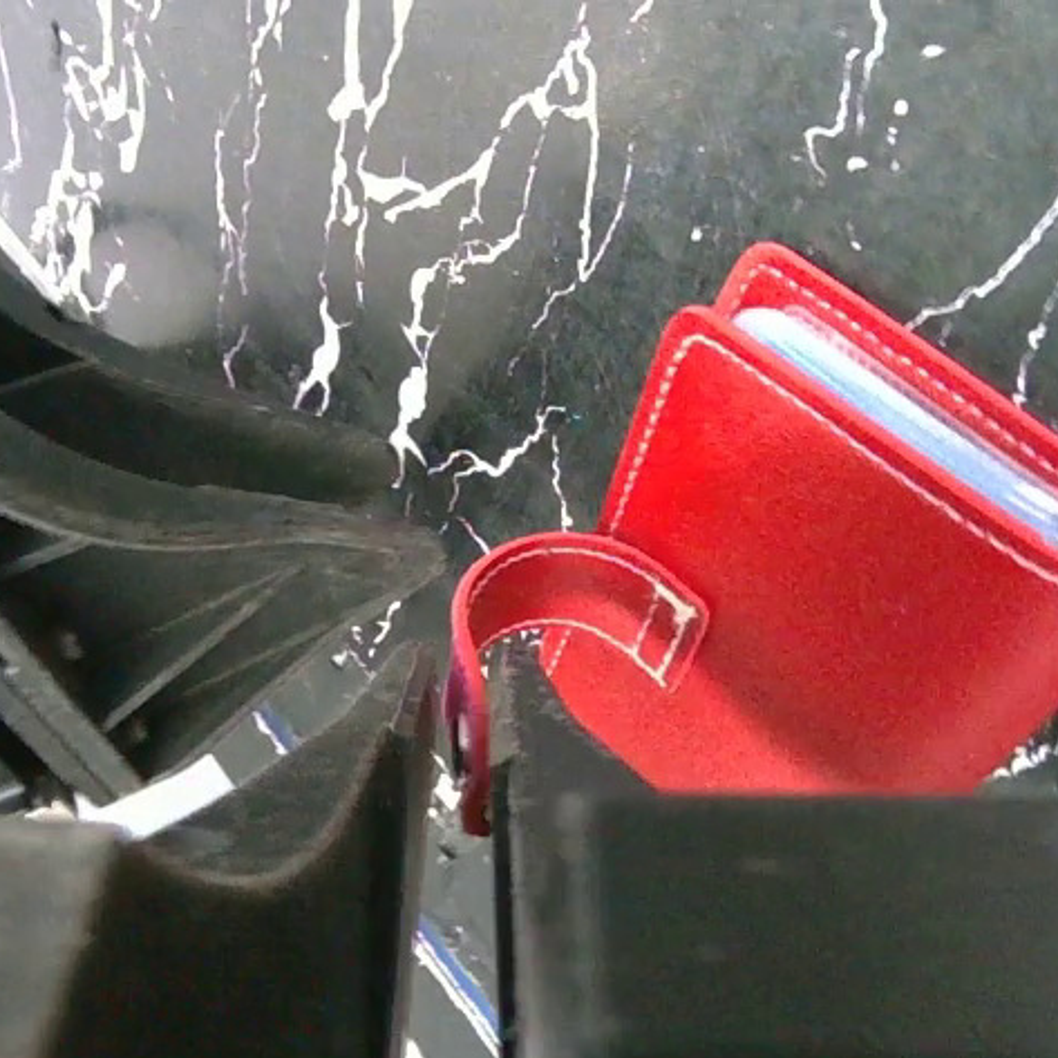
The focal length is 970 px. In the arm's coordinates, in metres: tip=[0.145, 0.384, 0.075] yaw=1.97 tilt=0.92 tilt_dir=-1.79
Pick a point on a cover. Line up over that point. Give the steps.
Cover: at (857, 582)
Going straight down, the gripper lands at: (570, 610)
Gap right in the image ≈ 0.045 m
Gap up in the image ≈ 0.018 m
Image right, in the arm's axes = (cos(yaw), sin(yaw)) = (cos(1.97), sin(1.97)) = (-0.389, 0.921)
Image up, in the arm's axes = (-sin(yaw), cos(yaw)) = (-0.921, -0.389)
Move = gap right × image right + gap up × image up = 0.045 × (-0.389, 0.921) + 0.018 × (-0.921, -0.389) = (-0.034, 0.034) m
New position = tip + move = (0.145, 0.384) + (-0.034, 0.034) = (0.111, 0.418) m
Distance to move = √((-0.034)² + 0.034²) = 0.048 m
Already lined up (within 0.02 m)? 0.048 ≥ 0.02, so no
